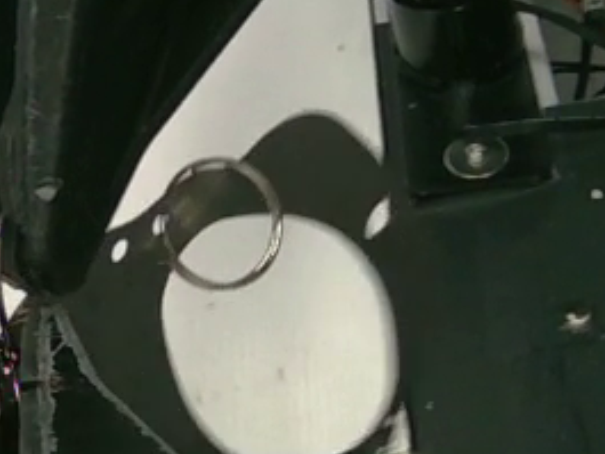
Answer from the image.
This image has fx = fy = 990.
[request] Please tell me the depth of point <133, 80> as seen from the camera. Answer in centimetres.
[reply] 14 cm
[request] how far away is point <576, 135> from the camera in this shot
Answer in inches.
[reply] 22 in
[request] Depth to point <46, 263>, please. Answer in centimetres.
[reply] 14 cm
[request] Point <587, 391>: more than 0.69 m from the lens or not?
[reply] no
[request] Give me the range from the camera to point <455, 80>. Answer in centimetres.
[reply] 57 cm
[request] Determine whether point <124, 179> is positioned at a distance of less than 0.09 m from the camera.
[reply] no
